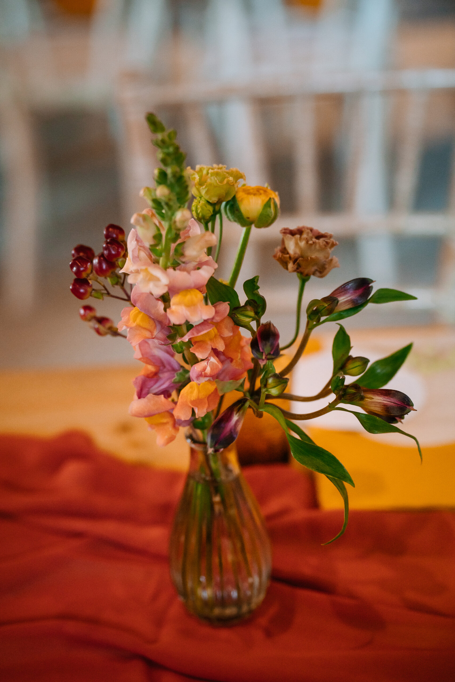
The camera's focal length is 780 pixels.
From where the picture was taken, the curved green leaf at (379, 425) is about 48 cm away.
In reality, the glass vase at (218, 539) is 7 cm wide.
Physically, the glass vase at (218, 539) is about 13 cm in length.
To grasp the dried tan carnation at (306, 251), the gripper must open about 4 cm.
The length of the flower bouquet at (224, 362) is about 31 cm.
A gripper closing on the berry cluster at (99, 266) needs an opening of about 5 cm.
